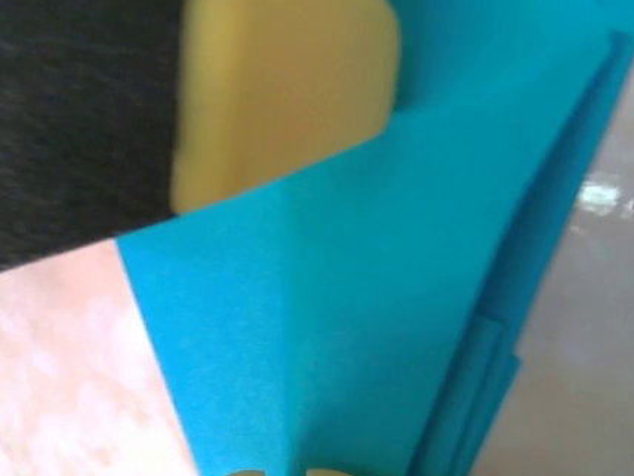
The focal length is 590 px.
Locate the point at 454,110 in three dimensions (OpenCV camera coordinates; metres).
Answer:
(0.018, -0.017, 0.081)

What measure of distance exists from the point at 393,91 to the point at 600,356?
4.4 centimetres

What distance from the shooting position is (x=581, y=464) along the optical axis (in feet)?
0.250

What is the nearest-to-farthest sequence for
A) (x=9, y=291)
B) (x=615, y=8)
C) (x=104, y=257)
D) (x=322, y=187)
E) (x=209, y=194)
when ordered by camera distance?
(x=209, y=194)
(x=615, y=8)
(x=322, y=187)
(x=104, y=257)
(x=9, y=291)

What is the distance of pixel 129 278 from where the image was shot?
4.74 inches

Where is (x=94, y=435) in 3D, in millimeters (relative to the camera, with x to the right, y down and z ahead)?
(-54, 47, 134)

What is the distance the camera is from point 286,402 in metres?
0.100

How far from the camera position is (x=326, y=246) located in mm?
94

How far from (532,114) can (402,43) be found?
20mm

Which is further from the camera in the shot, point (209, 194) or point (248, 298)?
point (248, 298)

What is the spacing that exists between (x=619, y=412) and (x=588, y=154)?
0.032 meters

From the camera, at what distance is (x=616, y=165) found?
7.3 centimetres

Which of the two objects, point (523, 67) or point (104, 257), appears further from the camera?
point (104, 257)

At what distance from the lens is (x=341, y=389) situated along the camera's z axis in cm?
9.4

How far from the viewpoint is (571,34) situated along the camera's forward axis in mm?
73

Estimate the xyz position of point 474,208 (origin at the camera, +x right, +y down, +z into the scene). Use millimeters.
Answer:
(21, -4, 81)

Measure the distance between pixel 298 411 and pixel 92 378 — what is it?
60 mm

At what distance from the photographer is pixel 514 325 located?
0.080 meters

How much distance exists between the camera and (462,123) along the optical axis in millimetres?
81

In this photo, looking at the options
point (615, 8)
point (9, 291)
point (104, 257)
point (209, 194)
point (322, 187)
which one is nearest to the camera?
point (209, 194)

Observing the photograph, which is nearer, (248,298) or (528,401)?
(528,401)
